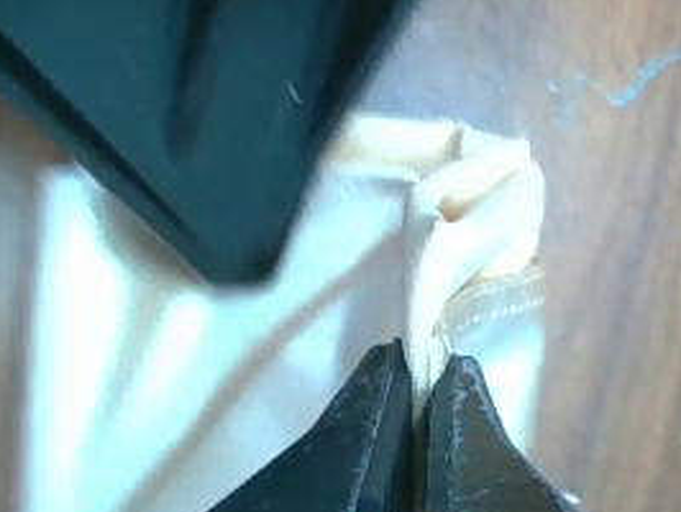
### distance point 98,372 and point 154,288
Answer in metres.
Close to 0.017 m.

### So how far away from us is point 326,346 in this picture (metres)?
0.182 m.

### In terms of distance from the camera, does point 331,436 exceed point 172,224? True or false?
false

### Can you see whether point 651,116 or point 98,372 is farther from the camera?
It would be point 651,116.

